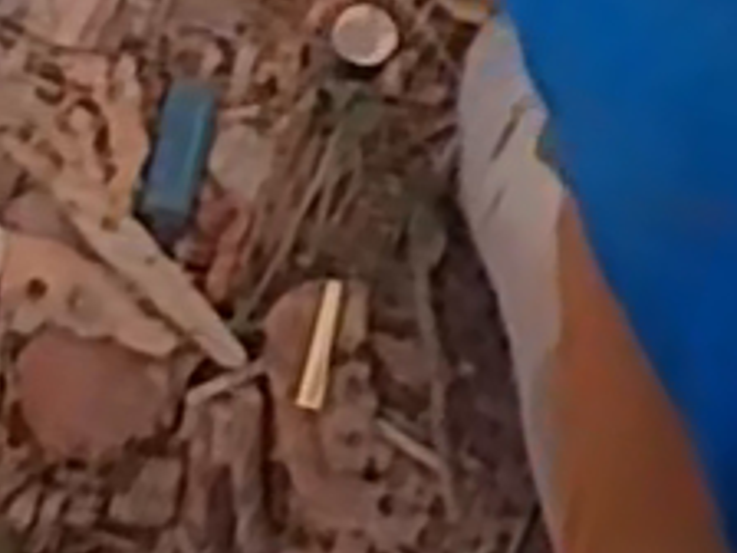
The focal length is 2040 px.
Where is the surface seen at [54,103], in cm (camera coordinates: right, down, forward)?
(-14.5, -7.9, 93.2)

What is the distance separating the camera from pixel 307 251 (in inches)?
36.16

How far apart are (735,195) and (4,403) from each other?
598 mm

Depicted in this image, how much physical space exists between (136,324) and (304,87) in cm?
13.4

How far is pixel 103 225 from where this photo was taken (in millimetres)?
910

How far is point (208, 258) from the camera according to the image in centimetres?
91.7

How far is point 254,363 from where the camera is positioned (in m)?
0.91

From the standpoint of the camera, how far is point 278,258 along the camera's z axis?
917mm

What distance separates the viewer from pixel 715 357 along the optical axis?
38.0 cm

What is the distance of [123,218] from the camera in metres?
0.91

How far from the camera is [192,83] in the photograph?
3.067 feet

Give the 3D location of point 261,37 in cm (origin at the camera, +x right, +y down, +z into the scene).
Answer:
(-4.9, -11.0, 93.8)

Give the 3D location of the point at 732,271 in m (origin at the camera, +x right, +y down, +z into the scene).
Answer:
(0.064, -0.001, 0.371)

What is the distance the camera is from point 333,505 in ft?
2.96

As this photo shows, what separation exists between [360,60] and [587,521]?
1.475 ft
